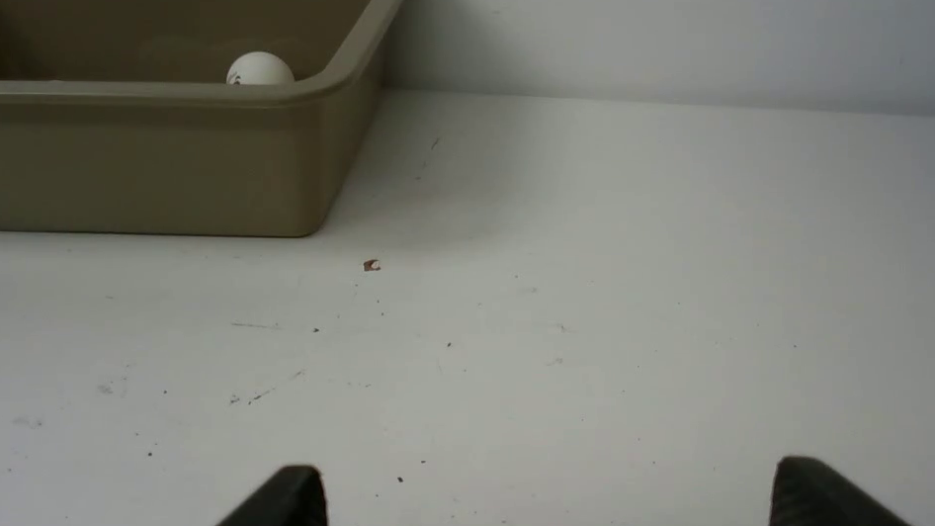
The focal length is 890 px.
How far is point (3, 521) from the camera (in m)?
0.31
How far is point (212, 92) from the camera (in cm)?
37.7
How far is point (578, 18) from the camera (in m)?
0.56
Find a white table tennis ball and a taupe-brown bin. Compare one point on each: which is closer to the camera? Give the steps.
White table tennis ball: at (260, 67), depth ≈ 53.3 cm
Taupe-brown bin: at (62, 124), depth ≈ 39.8 cm
Compare the depths: 39.8 < 53.3
Answer: taupe-brown bin
